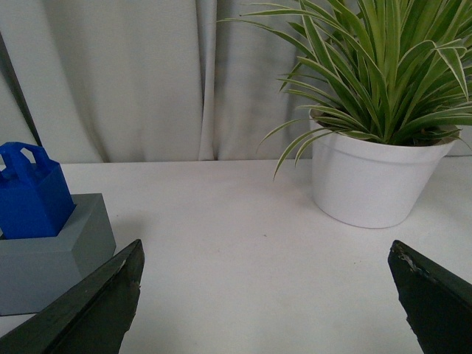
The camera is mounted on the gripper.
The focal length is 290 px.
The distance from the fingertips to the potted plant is 295 mm.
